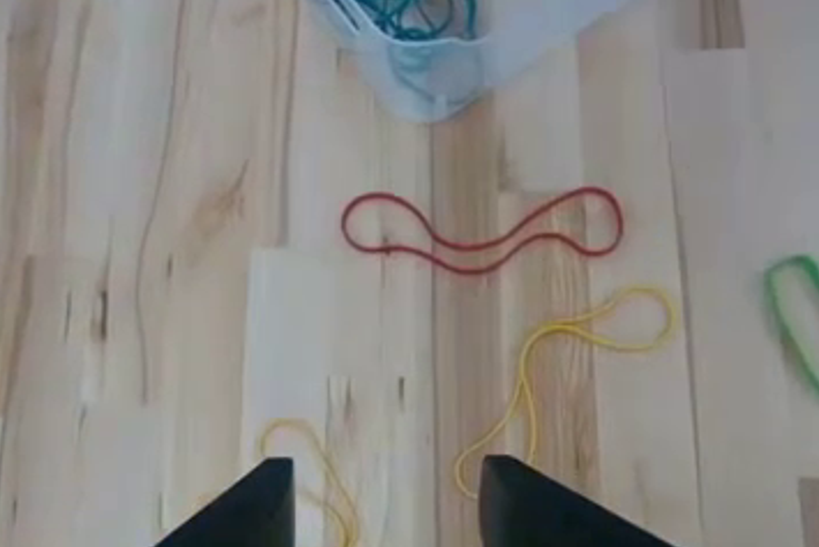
How does the arm need to move the fingertips, in the gripper frame, to reach the bin at (471, 31)?
Options: right: 7.0 cm, up: 8.7 cm, forward: 35.7 cm | left: 7.0 cm, up: 8.7 cm, forward: 35.7 cm | left: 7.0 cm, down: 8.7 cm, forward: 35.7 cm | right: 7.0 cm, down: 8.7 cm, forward: 35.7 cm
Answer: right: 7.0 cm, up: 8.7 cm, forward: 35.7 cm
